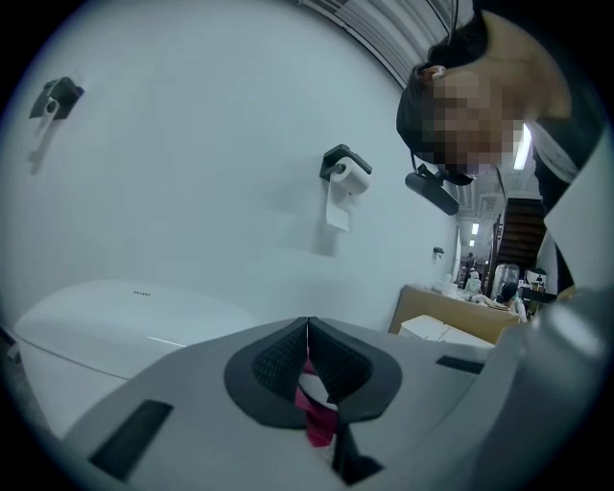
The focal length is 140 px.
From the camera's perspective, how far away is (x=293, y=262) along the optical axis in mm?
449

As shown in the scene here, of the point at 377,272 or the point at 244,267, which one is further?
the point at 377,272

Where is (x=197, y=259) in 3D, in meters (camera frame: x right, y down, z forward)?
(-0.267, 0.031, 0.310)

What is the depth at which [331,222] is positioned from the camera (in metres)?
0.474

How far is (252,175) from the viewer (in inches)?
14.30

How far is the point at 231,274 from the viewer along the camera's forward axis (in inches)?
14.06

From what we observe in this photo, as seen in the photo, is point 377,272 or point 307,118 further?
point 377,272

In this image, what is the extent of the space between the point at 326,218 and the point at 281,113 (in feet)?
1.269

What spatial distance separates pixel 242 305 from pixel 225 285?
7.5 centimetres

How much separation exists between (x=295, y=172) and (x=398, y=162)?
0.790m

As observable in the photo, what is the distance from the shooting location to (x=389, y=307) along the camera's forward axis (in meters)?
0.827

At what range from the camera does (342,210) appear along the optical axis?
51.3 cm

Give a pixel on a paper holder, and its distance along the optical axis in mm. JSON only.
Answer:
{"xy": [342, 173], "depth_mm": 412}

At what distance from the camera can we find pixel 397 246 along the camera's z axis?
2.635 ft

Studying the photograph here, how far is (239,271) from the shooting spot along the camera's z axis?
36.7cm

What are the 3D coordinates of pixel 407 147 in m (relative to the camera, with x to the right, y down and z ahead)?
(0.782, -0.768, 0.855)

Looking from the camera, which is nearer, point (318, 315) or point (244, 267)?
point (244, 267)

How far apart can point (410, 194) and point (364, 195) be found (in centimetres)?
57.1
